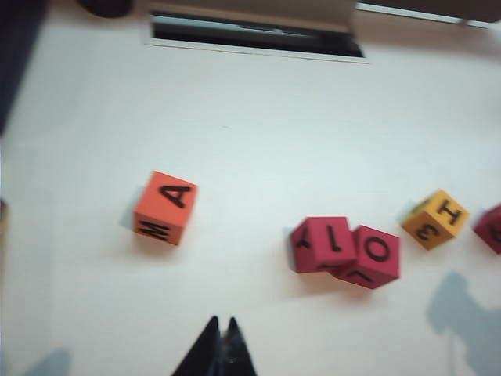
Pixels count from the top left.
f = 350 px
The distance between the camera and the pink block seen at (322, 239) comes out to 15 in.
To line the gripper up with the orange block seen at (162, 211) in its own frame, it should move 3 in left and 4 in down.
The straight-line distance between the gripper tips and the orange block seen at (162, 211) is 10 in.
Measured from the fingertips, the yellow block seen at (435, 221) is 16 in away.
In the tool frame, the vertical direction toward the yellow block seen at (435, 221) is down.
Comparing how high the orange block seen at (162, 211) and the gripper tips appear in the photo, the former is higher.
